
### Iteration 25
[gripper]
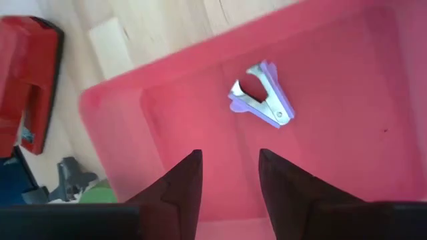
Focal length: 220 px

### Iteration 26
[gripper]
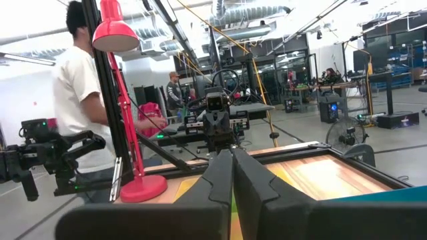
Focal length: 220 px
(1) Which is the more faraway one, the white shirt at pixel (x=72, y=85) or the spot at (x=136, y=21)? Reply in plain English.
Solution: From the camera's viewpoint, the farther of the white shirt at pixel (x=72, y=85) and the spot at (x=136, y=21) is the spot at (x=136, y=21).
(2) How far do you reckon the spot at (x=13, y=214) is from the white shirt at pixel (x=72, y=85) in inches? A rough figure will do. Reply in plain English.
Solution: The segment joining the spot at (x=13, y=214) and the white shirt at pixel (x=72, y=85) has a length of 121 in.
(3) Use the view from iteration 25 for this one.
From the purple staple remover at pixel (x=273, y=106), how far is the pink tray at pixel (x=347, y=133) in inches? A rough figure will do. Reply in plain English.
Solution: Going straight from the purple staple remover at pixel (x=273, y=106) to the pink tray at pixel (x=347, y=133) covers 3 in.
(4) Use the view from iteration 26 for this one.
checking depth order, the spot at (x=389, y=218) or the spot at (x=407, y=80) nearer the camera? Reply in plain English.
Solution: Comparing the spot at (x=389, y=218) with the spot at (x=407, y=80), the nearer to the camera is the spot at (x=389, y=218).
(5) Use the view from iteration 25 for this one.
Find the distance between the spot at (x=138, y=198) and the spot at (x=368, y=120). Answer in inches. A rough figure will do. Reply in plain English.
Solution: distance from the spot at (x=138, y=198) to the spot at (x=368, y=120) is roughly 7 in
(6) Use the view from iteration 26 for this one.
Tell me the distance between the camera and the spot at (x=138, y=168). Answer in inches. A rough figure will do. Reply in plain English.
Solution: The estimated depth of the spot at (x=138, y=168) from the camera is 27 in.
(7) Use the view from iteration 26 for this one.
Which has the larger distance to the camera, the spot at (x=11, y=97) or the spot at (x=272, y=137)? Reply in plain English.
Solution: Looking at the spot at (x=11, y=97) and the spot at (x=272, y=137), the one further back is the spot at (x=11, y=97).
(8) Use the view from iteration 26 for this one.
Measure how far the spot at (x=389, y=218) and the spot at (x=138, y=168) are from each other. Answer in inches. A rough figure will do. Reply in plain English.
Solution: The spot at (x=389, y=218) and the spot at (x=138, y=168) are 28 in apart.
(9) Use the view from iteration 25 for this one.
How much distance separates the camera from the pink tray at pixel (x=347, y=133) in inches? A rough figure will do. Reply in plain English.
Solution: From where the picture was taken, the pink tray at pixel (x=347, y=133) is about 7 in away.
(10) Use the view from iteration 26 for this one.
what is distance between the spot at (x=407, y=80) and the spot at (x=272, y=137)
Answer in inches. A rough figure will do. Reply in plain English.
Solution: The 3D distance between the spot at (x=407, y=80) and the spot at (x=272, y=137) comes to 239 in.
